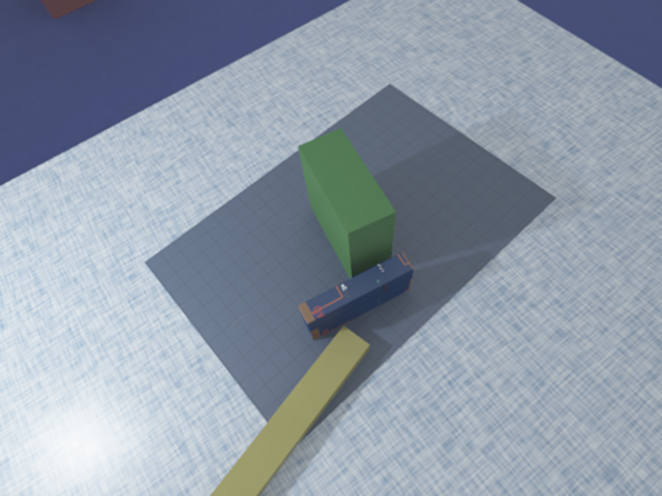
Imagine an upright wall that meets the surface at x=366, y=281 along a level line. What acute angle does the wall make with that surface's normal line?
0°
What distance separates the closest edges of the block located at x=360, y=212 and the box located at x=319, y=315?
1.6 cm
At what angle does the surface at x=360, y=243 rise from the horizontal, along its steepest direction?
90°
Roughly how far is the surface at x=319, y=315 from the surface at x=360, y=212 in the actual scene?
11.1 cm
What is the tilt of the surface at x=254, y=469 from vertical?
90°
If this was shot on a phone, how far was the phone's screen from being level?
28°
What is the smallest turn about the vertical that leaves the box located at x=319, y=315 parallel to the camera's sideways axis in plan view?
28°
